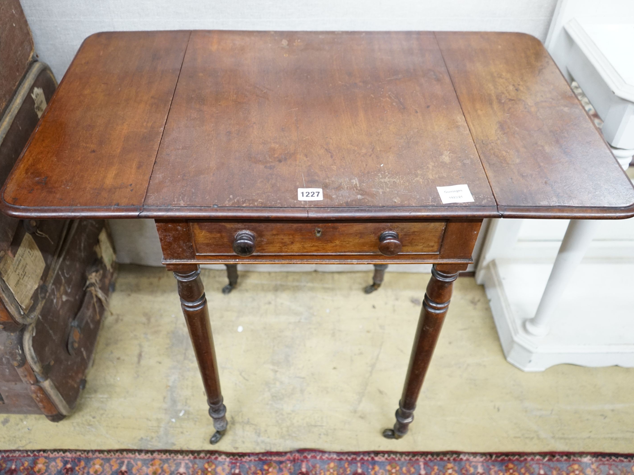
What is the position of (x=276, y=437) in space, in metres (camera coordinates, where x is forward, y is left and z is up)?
(1.47, 0.11, -0.56)

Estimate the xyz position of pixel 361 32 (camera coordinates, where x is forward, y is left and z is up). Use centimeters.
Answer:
(132, -11, 52)

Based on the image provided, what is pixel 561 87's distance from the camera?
1.18 m

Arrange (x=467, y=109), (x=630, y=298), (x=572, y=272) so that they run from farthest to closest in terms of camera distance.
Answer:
(x=630, y=298) > (x=572, y=272) > (x=467, y=109)

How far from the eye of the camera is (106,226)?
1764mm

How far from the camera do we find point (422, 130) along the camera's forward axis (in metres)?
1.06

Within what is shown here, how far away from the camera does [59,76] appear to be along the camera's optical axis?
1.51m

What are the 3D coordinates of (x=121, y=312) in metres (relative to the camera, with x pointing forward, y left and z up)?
(1.78, 0.66, -0.25)

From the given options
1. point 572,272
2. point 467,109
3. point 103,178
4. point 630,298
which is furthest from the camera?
point 630,298

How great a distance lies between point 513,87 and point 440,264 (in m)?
0.46

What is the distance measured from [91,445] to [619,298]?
166 cm

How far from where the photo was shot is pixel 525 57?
126 centimetres

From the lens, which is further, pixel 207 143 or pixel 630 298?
pixel 630 298

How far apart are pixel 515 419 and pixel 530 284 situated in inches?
17.8

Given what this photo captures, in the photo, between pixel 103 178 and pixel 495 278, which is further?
pixel 495 278

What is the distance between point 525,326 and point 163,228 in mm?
1159

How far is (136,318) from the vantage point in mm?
1758

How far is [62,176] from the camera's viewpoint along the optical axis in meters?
0.94

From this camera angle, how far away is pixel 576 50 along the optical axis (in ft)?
4.24

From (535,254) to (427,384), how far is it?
1.99 ft

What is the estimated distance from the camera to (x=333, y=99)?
3.72 feet

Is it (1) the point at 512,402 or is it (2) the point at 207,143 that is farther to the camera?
(1) the point at 512,402

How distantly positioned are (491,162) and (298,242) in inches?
15.5
